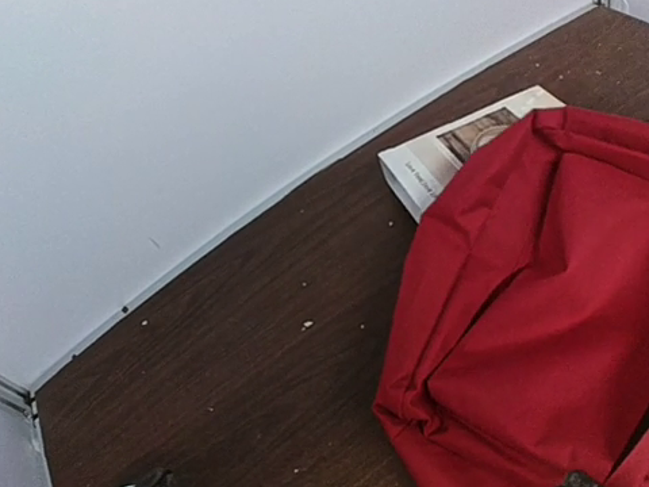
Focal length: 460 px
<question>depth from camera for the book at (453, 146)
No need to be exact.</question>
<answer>It's roughly 0.46 meters from the lens.</answer>
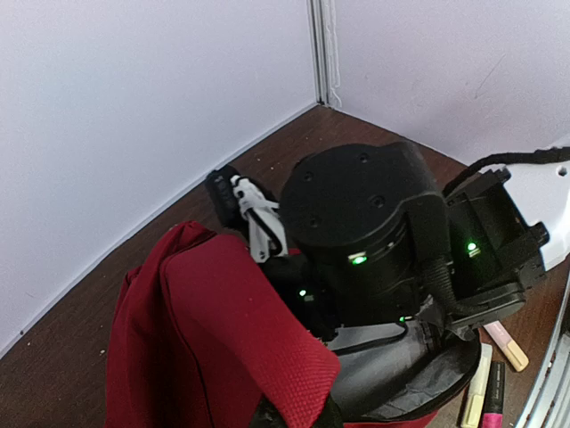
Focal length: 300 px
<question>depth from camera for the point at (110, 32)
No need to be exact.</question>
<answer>It's roughly 0.36 meters from the lens.</answer>
